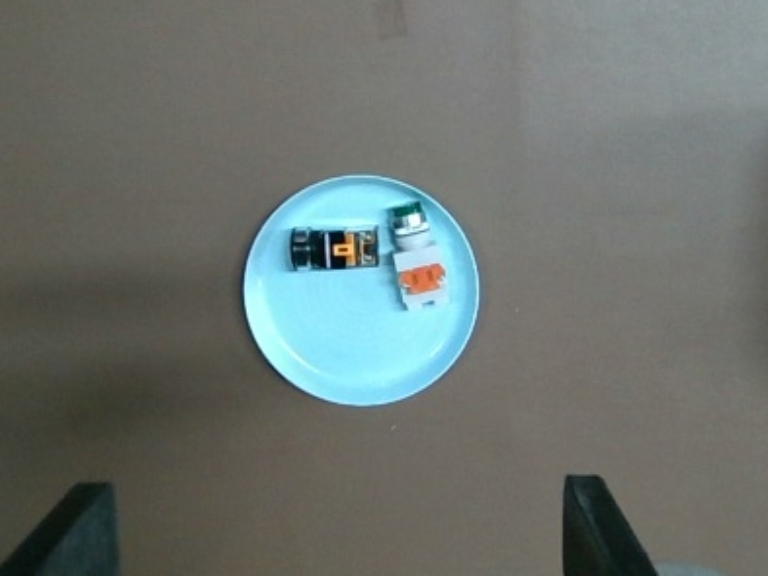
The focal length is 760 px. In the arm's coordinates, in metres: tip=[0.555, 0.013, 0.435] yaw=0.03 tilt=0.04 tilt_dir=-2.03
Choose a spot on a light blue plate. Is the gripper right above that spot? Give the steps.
Light blue plate: pixel (337, 332)
Spot straight below the gripper: (389, 225)
Gap right in the image ≈ -0.045 m
Gap up in the image ≈ -0.089 m
Image right, in the arm's axes = (cos(yaw), sin(yaw)) = (cos(0.03), sin(0.03)) = (1.000, 0.030)
Image up, in the arm's axes = (-sin(yaw), cos(yaw)) = (-0.030, 1.000)
Move = gap right × image right + gap up × image up = -0.045 × (1.000, 0.030) + (-0.089) × (-0.030, 1.000) = (-0.042, -0.090) m
Target = tip + move = (0.555, 0.013) + (-0.042, -0.090) = (0.513, -0.077) m
Length of the move = √((-0.042)² + (-0.090)²) = 0.099 m
Lined up (within 0.02 m)? 0.099 ≥ 0.02, so no
